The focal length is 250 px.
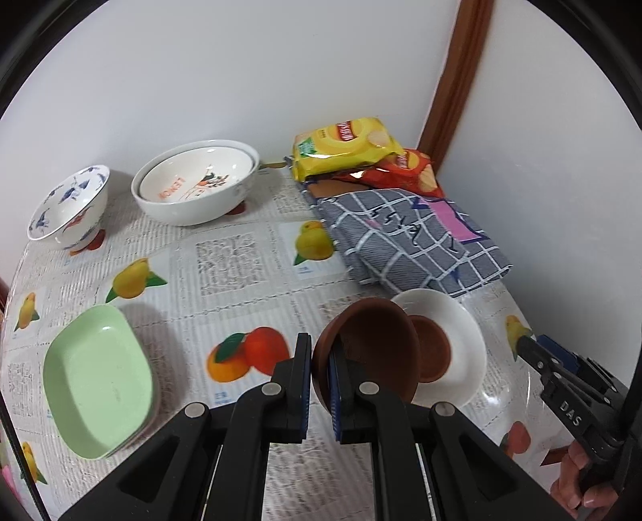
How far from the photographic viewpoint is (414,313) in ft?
0.77

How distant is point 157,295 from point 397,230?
0.32m

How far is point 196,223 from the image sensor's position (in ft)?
0.97

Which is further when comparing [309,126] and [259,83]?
[309,126]

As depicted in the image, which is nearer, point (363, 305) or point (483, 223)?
point (363, 305)

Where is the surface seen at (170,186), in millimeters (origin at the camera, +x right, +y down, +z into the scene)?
(-244, -154, 337)

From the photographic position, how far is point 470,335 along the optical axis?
8.50 inches

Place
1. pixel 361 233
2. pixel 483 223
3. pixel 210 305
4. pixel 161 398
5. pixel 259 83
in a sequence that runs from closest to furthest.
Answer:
pixel 161 398, pixel 210 305, pixel 361 233, pixel 259 83, pixel 483 223

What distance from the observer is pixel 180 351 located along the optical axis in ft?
0.70

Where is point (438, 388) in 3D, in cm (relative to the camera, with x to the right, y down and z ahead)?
(11.6, 10.6, 20.1)

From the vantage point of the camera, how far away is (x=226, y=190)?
0.27 m

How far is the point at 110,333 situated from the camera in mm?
187

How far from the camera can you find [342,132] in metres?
0.36

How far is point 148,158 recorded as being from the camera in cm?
33.3

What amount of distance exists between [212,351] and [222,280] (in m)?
0.09

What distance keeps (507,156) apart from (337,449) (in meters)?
0.59

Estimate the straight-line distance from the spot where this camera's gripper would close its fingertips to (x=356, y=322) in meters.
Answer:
0.02

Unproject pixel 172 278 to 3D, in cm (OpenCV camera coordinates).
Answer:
(-17.3, -0.1, 26.0)

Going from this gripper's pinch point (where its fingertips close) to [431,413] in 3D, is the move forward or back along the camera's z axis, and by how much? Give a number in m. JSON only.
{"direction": "back", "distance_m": 0.068}

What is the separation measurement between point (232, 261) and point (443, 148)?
1.851ft

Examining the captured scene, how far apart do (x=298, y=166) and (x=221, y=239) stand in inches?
6.90

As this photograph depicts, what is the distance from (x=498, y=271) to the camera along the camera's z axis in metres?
0.30

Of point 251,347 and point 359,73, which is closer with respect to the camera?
point 251,347

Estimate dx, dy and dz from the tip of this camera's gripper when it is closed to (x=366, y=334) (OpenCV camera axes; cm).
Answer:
(2.7, -0.4, 0.2)

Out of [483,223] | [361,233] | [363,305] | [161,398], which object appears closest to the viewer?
[363,305]

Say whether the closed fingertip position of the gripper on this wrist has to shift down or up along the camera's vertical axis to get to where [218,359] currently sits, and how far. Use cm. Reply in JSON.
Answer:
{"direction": "down", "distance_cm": 4.4}

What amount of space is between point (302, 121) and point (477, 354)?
0.47 m
